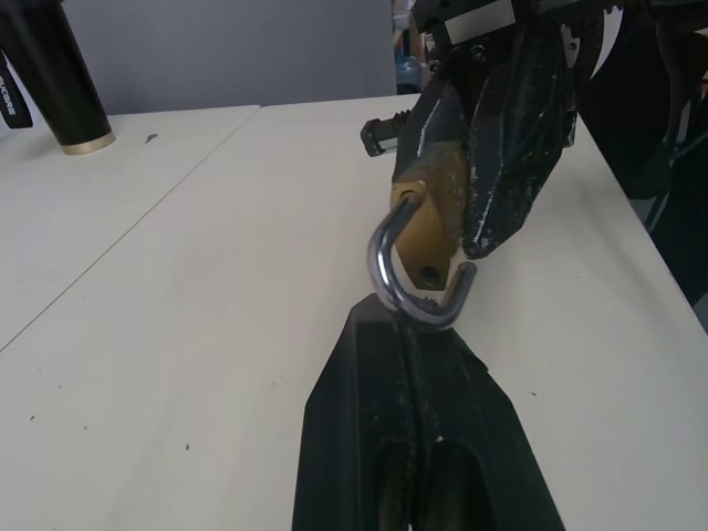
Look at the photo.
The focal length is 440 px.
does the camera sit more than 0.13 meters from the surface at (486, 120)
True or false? false
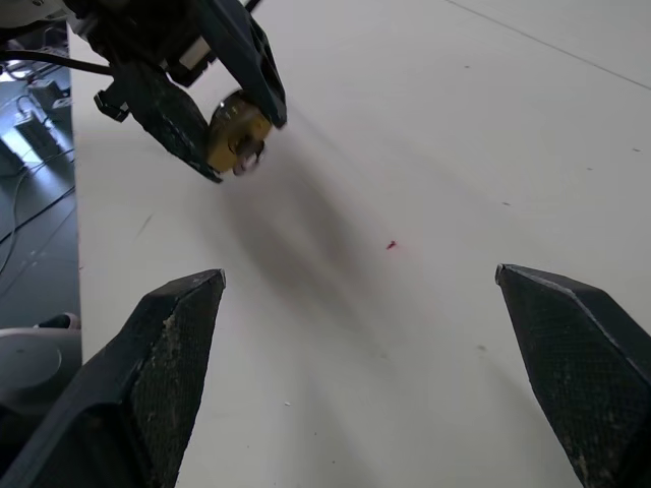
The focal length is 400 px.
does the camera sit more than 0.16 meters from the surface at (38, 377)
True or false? true
